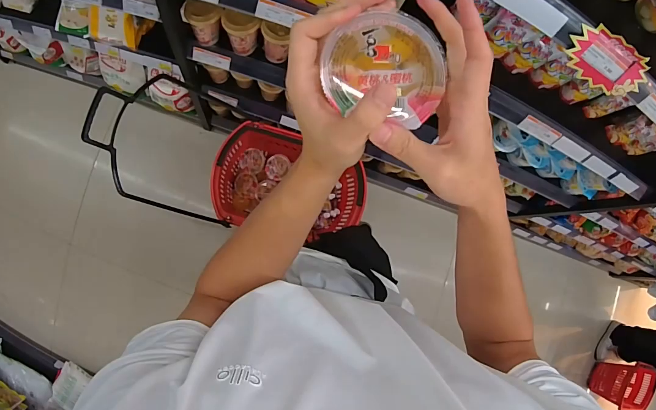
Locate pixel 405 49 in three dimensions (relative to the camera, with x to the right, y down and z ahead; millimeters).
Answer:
(54, -112, 250)

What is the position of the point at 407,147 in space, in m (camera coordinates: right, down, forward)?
(0.053, -0.039, 0.248)

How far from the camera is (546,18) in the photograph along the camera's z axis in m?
0.359

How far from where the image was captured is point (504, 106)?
2.016 feet

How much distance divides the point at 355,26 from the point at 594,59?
1.186 feet

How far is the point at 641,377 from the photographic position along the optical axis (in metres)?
1.489

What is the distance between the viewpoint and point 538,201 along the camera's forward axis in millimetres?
1155

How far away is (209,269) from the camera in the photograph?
38.8 centimetres

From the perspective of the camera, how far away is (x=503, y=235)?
30.8 centimetres

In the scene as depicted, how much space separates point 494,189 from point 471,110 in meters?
0.079

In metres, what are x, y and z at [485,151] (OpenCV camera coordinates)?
(0.112, -0.038, 0.250)

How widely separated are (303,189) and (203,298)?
17.8cm

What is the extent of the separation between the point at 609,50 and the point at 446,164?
0.351m

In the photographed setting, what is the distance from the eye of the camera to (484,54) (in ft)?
0.707

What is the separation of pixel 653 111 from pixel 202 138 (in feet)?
4.578

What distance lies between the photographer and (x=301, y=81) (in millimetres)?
253

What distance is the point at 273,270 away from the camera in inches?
15.15

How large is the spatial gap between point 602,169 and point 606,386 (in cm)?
174.2
